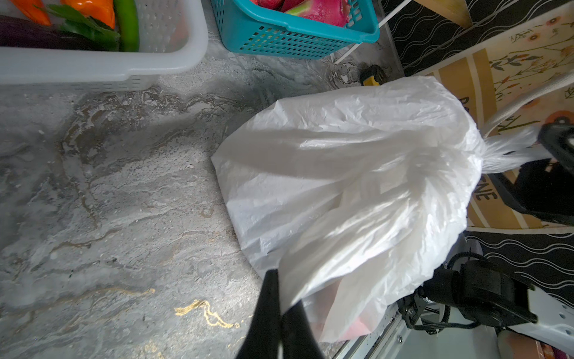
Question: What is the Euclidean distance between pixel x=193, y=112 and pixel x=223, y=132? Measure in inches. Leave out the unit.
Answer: 1.6

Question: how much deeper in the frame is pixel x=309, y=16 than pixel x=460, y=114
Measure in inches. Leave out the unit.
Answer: 5.5

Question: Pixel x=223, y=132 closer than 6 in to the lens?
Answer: no

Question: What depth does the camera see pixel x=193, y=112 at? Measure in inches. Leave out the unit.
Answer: 9.7

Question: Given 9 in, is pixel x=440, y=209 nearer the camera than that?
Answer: yes

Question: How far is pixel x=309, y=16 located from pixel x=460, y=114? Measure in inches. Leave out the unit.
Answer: 9.1

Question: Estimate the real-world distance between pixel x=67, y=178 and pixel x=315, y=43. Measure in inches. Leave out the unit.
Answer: 13.0

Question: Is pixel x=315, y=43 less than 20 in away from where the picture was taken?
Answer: yes

